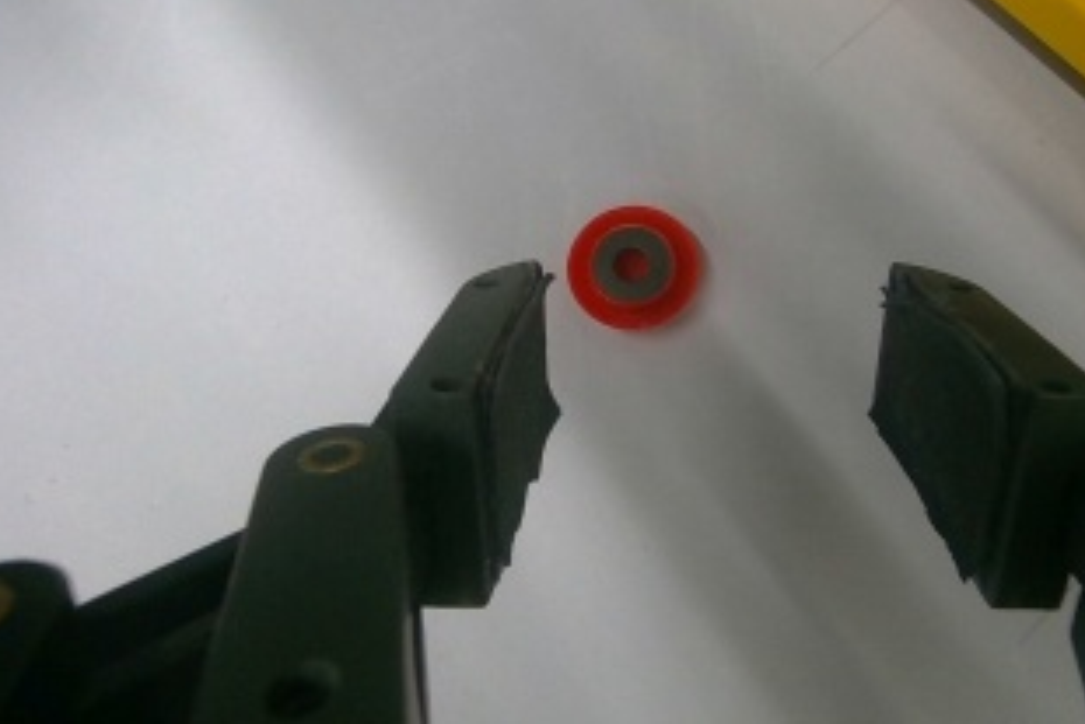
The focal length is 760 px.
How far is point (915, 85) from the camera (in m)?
0.185
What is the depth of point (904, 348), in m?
0.096
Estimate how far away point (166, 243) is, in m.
0.181
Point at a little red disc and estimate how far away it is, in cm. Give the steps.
Pixel: (635, 253)
Edges: (568, 267), (698, 267)
Span in the image = 698 - 568 = 130 px
True span ≈ 2.9 cm
Depth = focal length * true span / span in the image = 760 * 2.9 / 130 = 17.0 cm
